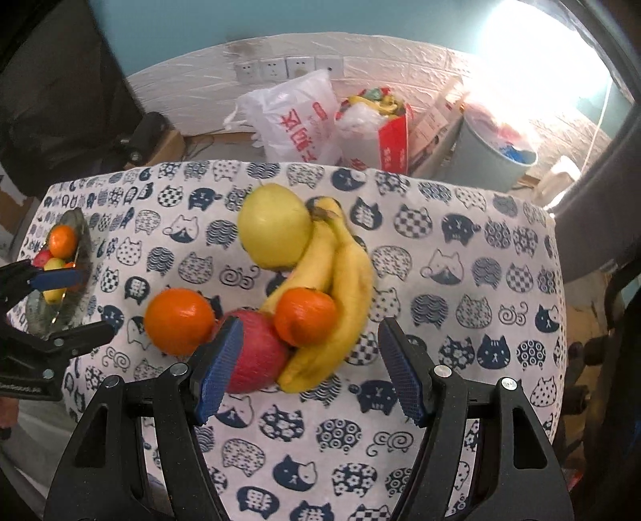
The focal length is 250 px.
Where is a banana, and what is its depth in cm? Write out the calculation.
Location: (312, 272)
Edge pixels: (295, 268), (328, 288)
Size in pixels = sqrt((328 - 295)^2 + (288 - 268)^2) = 39 px
Real size ≈ 3.5 cm
Depth = focal length * real size / size in pixels = 250 * 3.5 / 39 = 22.4 cm
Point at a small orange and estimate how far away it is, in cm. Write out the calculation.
Location: (305, 315)
Edge pixels: (293, 345), (316, 290)
Size in pixels = sqrt((316 - 293)^2 + (345 - 290)^2) = 60 px
Real size ≈ 4.5 cm
Depth = focal length * real size / size in pixels = 250 * 4.5 / 60 = 18.8 cm
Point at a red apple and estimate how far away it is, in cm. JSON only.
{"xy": [263, 357], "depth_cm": 16.9}
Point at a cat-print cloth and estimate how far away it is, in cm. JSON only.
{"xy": [466, 265], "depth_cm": 23.0}
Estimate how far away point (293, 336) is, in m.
0.174
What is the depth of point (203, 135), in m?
0.886
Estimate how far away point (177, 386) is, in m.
0.065
